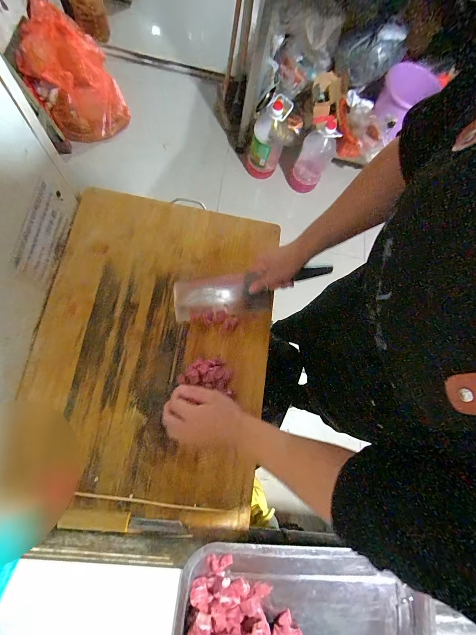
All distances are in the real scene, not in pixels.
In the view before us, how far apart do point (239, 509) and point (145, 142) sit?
1.735 meters

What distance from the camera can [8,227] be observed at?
14.69 inches

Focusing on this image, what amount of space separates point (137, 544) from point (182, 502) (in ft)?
0.246

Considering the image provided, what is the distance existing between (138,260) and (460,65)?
1825 millimetres

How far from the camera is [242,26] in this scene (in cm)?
111.4

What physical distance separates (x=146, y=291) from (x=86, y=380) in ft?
0.586

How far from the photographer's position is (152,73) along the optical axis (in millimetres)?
1444

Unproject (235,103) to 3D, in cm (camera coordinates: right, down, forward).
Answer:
(-1.1, -105.2, 133.6)

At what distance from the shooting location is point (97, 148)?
53.53 inches

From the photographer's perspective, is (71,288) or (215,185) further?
(215,185)

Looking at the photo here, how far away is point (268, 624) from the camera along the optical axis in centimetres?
33.3

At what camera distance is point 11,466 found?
382 mm

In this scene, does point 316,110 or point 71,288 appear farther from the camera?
point 316,110

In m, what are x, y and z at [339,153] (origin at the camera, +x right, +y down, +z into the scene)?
(0.497, -0.805, 1.329)

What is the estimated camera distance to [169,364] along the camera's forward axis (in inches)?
18.54

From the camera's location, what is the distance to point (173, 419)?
407 mm

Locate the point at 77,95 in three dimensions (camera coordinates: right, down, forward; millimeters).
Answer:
(-742, -1028, 1257)

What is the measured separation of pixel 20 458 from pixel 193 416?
25.6cm

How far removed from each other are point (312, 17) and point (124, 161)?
107.0 cm

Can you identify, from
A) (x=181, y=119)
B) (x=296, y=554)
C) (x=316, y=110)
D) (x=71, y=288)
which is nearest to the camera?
(x=296, y=554)

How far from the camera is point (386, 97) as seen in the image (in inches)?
50.57

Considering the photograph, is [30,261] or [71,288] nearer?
[30,261]

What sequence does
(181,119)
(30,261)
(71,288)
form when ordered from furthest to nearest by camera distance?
(181,119) > (71,288) > (30,261)
